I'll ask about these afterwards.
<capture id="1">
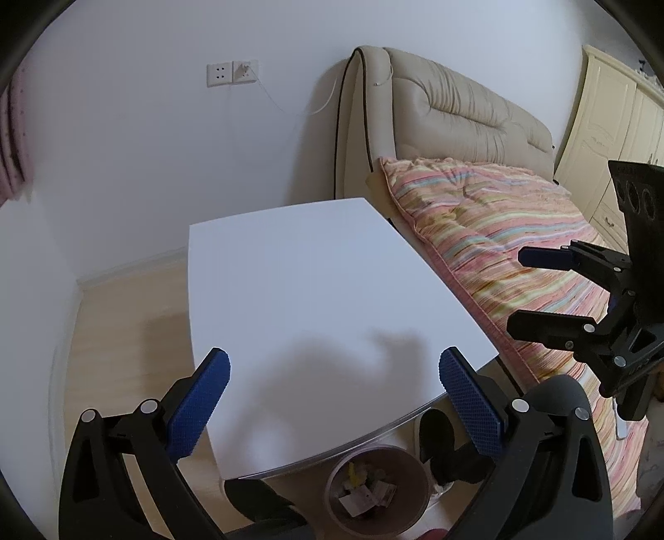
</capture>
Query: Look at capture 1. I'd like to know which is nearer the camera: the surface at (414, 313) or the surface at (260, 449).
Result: The surface at (260, 449).
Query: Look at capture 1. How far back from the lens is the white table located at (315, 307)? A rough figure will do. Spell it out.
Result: Twelve inches.
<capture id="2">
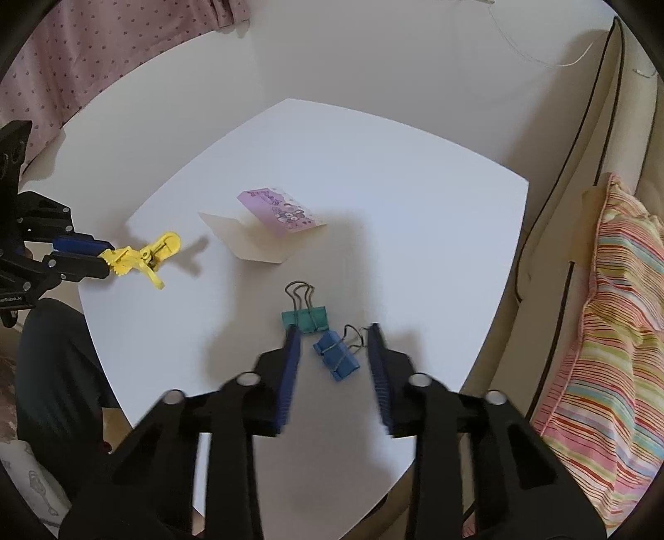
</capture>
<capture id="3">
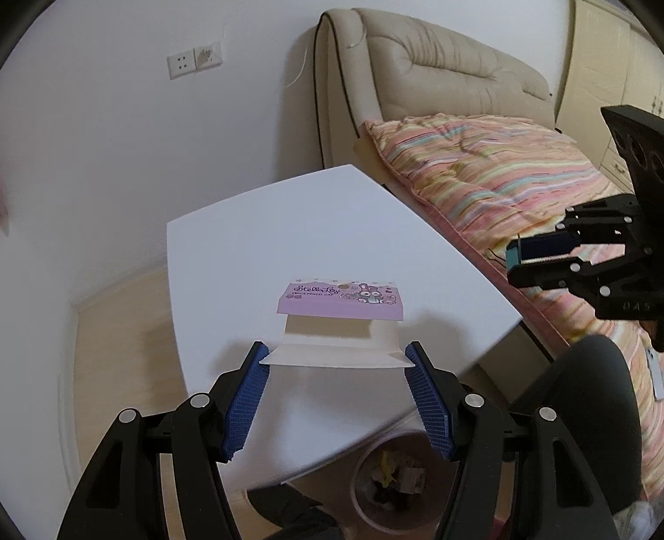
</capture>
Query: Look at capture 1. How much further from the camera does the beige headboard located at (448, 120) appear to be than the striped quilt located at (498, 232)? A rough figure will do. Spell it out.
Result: Six inches.
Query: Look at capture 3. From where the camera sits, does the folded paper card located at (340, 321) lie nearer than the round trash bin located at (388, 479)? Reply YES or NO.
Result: YES.
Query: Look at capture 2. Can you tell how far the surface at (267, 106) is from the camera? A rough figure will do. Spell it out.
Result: Forty-three inches.
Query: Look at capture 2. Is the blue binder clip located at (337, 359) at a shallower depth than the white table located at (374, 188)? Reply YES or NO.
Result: YES.
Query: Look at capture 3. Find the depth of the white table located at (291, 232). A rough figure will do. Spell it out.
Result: Fourteen inches.
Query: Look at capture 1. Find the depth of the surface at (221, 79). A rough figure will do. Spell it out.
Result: Twenty-two inches.
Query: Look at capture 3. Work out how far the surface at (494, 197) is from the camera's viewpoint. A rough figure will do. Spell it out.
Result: Twenty inches.
